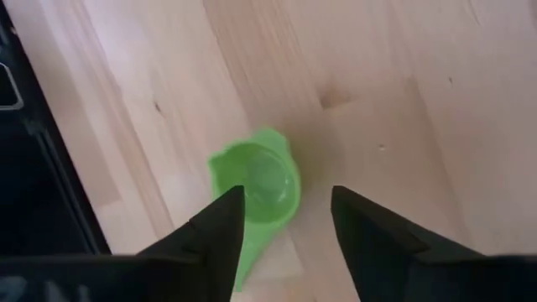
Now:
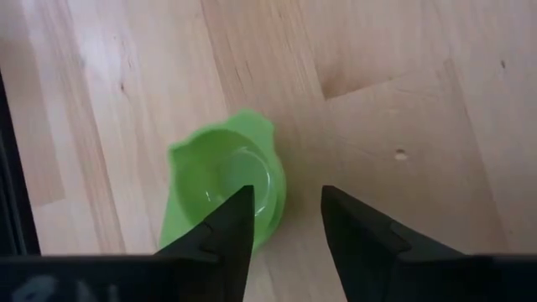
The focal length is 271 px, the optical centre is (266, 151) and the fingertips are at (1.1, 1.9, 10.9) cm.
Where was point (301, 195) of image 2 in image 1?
[311, 183]
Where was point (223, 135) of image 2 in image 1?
[250, 146]
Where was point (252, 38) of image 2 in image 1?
[260, 63]
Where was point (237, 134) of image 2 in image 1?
[261, 146]
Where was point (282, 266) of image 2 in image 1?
[305, 238]
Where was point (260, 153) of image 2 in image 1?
[280, 158]
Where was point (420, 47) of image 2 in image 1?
[390, 68]
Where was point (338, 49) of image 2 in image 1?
[330, 71]
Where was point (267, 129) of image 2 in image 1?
[283, 142]
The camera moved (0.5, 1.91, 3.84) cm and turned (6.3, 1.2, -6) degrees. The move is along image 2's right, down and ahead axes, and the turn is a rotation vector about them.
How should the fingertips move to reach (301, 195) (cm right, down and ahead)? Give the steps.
In image 1: (311, 183)
Lens distortion: small
Without the rotation = (311, 183) rotated by (-6.3, -1.2, 6) degrees = (301, 218)
Parallax in y = 218 - 195 = 23 px
Pixels from centre = 218 - 151 = 67 px
Depth = (focal length * move down - pixels from centre * move ahead) / parallax = (271 * 1.91 - 67 * 3.84) / 23 = (517.61 - 257.28) / 23 = 260.33 / 23 = 11.3 cm
Right of the camera = (x - centre x) * depth / focal length = (301 - 266) * 11.3 / 271 = 1.5 cm
Down from the camera = (y - centre y) * depth / focal length = (195 - 151) * 11.3 / 271 = 1.8 cm
From the fingertips = (right, down, depth) - fingertips = (1.5, 1.8, 11.3) - (1.1, 1.9, 10.9) = (0.4, -0.1, 0.4) cm
Between the fingers? yes
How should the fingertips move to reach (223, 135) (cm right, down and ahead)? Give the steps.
In image 1: (250, 146)
Lens distortion: small
Without the rotation = (250, 146) rotated by (-6.3, -1.2, 6) degrees = (243, 174)
Parallax in y = 174 - 135 = 39 px
Pixels from centre = 174 - 151 = 23 px
Depth = (focal length * move down - pixels from centre * move ahead) / parallax = (271 * 1.91 - 23 * 3.84) / 39 = (517.61 - 88.32) / 39 = 429.29 / 39 = 11.0 cm
Right of the camera = (x - centre x) * depth / focal length = (223 - 266) * 11.0 / 271 = -1.7 cm
Down from the camera = (y - centre y) * depth / focal length = (135 - 151) * 11.0 / 271 = -0.6 cm
From the fingertips = (right, down, depth) - fingertips = (-1.7, -0.6, 11.0) - (1.1, 1.9, 10.9) = (-2.8, -2.5, 0.1) cm
Between the fingers? no
